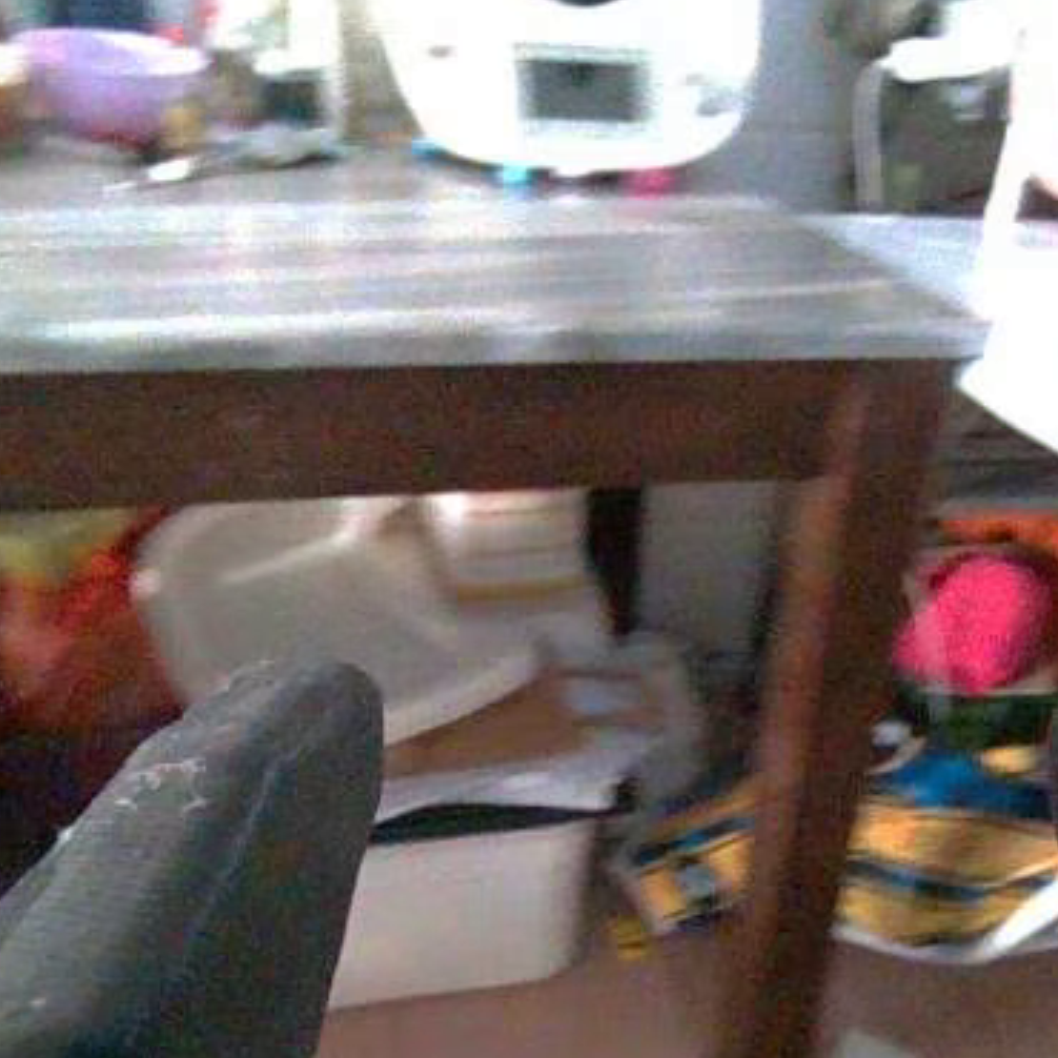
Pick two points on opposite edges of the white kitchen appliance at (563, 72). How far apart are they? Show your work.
Actual size ≈ 27.8 cm
Opposite edges: (396, 72), (753, 72)
Apparent size = 753 - 396 = 357 px
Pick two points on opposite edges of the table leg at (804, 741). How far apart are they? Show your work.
Actual size ≈ 7.8 cm
Opposite edges: (762, 733), (869, 755)
Apparent size = √((869 - 762)² + (755 - 733)²) = 109 px
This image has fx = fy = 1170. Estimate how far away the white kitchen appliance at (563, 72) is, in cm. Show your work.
Distance from the camera = focal length × actual size / apparent size = 1170 × 27.8 / 357 = 91.1 cm
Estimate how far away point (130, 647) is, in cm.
110.4
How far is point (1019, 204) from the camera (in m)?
0.956
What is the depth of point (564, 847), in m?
1.032
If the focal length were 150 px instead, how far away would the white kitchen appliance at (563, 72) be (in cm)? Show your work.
Distance from the camera = focal length × actual size / apparent size = 150 × 27.8 / 357 = 11.7 cm
